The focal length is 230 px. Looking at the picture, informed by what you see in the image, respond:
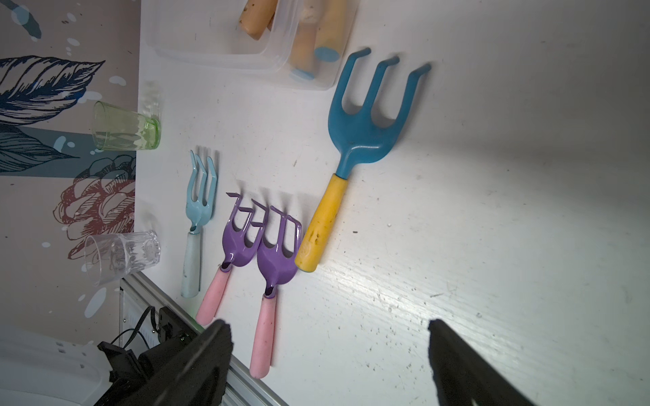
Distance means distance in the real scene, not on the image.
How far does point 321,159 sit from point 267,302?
17.4 centimetres

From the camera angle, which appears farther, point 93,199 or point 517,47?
point 93,199

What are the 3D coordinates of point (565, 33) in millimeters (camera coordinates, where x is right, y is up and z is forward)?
(160, 103, 150)

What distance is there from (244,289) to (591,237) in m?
0.35

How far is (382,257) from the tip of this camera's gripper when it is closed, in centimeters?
13.6

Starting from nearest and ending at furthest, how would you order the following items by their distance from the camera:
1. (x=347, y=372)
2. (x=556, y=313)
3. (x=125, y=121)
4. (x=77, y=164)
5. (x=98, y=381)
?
(x=556, y=313)
(x=347, y=372)
(x=98, y=381)
(x=125, y=121)
(x=77, y=164)

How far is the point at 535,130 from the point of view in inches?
6.28

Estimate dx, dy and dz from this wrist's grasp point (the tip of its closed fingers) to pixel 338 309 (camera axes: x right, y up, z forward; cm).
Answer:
(1.5, -5.9, 15.2)

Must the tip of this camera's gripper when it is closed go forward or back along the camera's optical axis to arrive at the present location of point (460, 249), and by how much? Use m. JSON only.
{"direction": "forward", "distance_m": 0.091}

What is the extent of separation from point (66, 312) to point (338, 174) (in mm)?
683

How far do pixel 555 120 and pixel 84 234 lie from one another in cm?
76.0

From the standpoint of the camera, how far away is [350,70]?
0.22m

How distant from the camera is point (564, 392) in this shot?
6.23 inches

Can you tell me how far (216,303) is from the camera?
342mm

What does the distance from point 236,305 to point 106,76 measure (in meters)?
0.51

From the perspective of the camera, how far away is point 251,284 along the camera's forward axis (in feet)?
1.04

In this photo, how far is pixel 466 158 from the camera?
0.594 ft

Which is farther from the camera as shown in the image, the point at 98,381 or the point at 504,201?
the point at 98,381

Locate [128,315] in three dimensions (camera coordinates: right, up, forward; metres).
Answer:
(-0.457, -0.250, 0.533)

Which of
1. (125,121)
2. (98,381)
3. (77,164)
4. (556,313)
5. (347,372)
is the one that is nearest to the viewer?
(556,313)

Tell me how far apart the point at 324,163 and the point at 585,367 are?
0.24 metres

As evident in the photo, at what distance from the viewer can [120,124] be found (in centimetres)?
37.2

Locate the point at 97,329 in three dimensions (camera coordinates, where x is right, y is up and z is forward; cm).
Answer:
(-54.1, -28.5, 54.4)

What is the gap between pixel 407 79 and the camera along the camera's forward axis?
0.20 m

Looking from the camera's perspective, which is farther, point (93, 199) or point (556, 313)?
point (93, 199)

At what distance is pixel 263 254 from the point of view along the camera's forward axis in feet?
0.96

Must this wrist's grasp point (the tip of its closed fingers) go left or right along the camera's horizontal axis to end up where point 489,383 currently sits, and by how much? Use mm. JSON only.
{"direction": "right", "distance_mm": 45}
